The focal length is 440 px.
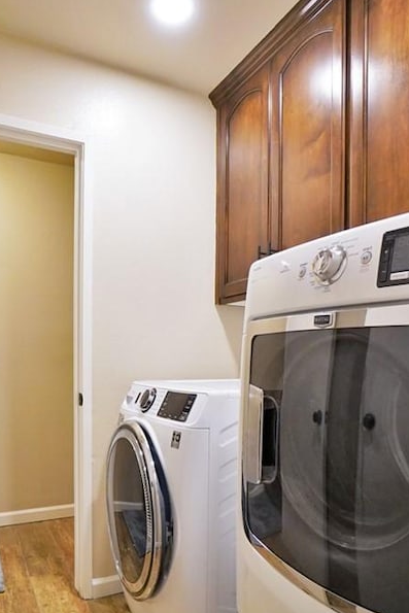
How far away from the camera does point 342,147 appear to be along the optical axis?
1656 mm

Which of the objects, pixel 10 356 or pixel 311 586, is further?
pixel 10 356

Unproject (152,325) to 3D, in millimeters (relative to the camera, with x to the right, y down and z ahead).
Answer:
(-265, 107, 2244)

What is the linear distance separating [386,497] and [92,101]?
83.4 inches

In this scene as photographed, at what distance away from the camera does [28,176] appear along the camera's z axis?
3141mm

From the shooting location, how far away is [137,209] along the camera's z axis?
2.25 meters

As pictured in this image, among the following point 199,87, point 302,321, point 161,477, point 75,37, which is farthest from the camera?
point 199,87

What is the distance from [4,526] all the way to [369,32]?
322cm

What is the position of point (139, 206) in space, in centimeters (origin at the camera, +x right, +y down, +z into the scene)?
(-33, -48, 226)

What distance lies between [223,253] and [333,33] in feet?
3.33

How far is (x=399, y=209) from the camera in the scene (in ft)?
4.66

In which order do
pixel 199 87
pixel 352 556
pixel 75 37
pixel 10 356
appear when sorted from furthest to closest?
pixel 10 356 > pixel 199 87 > pixel 75 37 > pixel 352 556

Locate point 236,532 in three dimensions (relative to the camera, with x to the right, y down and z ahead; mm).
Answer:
(95, 669, 1216)

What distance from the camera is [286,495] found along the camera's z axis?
3.17ft

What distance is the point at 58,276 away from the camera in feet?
10.4

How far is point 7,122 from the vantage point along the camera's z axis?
2.00m

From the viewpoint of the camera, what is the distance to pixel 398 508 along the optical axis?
71 centimetres

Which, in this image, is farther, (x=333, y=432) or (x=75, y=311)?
(x=75, y=311)

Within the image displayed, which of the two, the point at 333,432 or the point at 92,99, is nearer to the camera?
the point at 333,432

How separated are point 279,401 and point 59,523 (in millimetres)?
2523

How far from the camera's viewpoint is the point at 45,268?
3.14m

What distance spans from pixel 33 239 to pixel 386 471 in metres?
2.91

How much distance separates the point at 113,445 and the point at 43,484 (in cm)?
152
